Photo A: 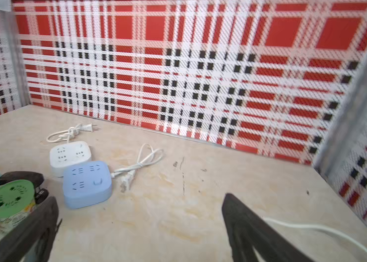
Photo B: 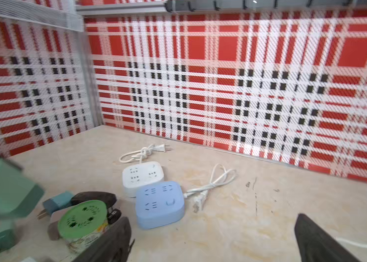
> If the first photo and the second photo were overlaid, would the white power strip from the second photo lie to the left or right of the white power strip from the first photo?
Right
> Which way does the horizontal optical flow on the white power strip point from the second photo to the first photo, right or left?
Left
